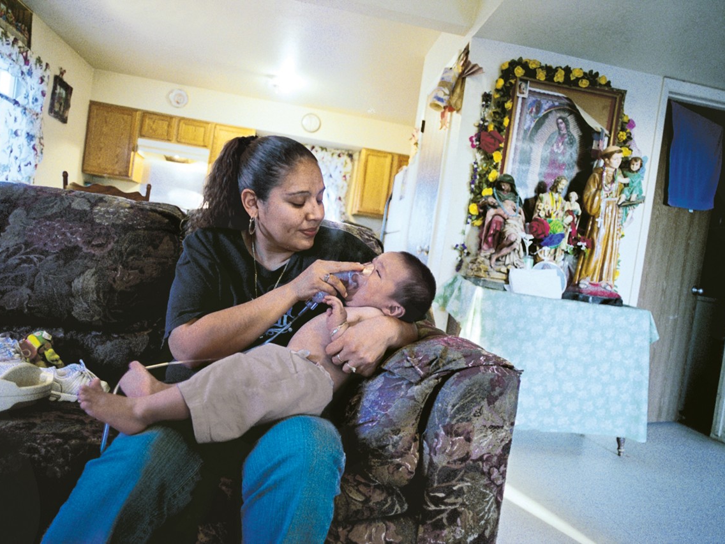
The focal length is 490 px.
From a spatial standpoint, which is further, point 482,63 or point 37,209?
point 482,63

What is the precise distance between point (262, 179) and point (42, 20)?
530 cm

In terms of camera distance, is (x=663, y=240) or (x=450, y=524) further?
(x=663, y=240)

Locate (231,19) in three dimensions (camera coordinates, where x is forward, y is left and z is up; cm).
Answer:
(429, 114, 220)

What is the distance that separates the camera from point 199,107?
6668mm

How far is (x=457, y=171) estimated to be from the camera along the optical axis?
328cm

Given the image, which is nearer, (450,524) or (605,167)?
(450,524)

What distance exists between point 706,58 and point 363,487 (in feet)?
11.5

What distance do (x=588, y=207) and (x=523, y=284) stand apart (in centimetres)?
77

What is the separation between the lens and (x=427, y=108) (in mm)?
4249

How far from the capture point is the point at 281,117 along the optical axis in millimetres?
6865

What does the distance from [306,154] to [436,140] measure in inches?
111

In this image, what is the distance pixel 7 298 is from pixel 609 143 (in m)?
3.45

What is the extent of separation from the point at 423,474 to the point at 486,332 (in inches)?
65.4

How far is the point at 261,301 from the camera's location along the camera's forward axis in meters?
1.01

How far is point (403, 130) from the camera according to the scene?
714 centimetres

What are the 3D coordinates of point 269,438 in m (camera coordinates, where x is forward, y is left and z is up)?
(0.87, 0.16, -0.29)

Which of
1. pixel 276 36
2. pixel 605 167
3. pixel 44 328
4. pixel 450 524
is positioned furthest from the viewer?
pixel 276 36

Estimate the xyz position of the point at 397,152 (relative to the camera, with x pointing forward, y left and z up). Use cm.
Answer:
(721, -51, 174)

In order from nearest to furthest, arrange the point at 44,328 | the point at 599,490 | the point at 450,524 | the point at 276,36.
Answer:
the point at 450,524
the point at 44,328
the point at 599,490
the point at 276,36

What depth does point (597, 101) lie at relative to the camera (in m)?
3.34

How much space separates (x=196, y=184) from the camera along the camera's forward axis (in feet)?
21.0

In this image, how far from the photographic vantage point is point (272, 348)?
0.94 meters
